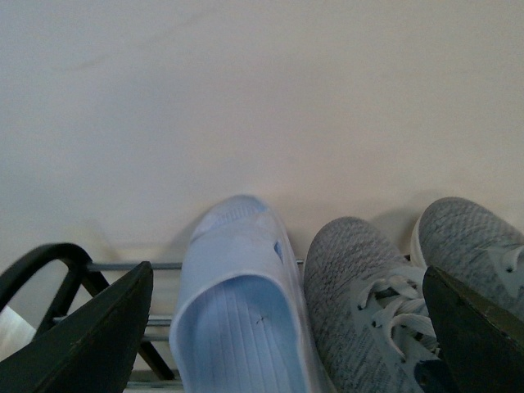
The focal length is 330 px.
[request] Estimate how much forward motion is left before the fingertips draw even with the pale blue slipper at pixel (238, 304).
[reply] 101 mm in the pointing direction.
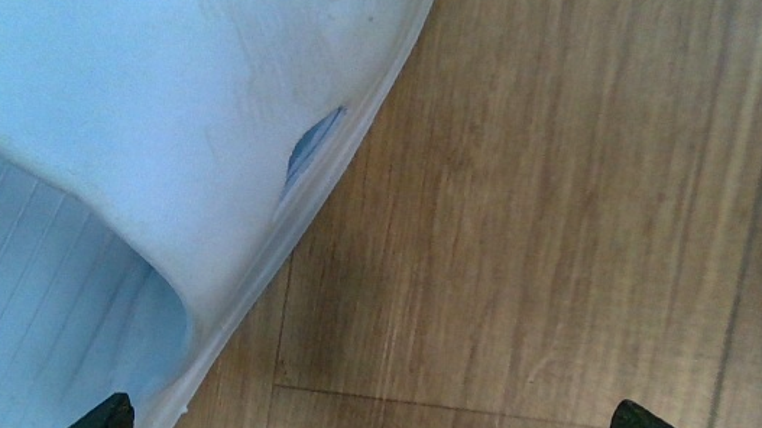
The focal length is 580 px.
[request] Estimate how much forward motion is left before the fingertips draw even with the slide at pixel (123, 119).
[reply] 29 mm in the pointing direction.
